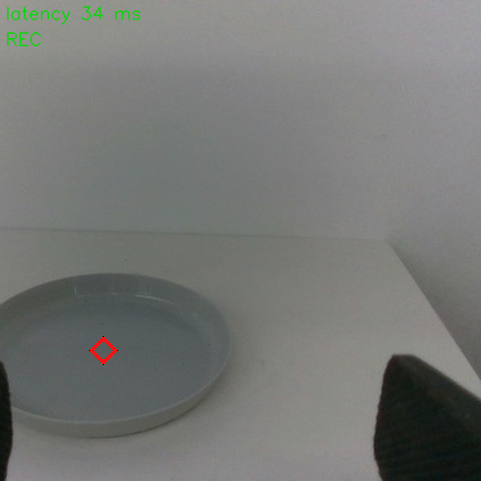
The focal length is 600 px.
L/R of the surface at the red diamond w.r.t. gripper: left
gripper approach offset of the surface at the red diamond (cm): 29.5
